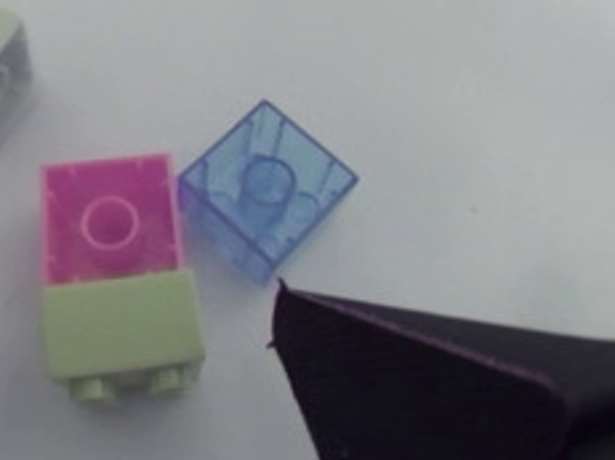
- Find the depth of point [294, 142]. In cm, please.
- 14.6cm
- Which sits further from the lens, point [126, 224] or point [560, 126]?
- Point [560, 126]
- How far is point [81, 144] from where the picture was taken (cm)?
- 15.9cm
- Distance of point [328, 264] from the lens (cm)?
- 16.1cm
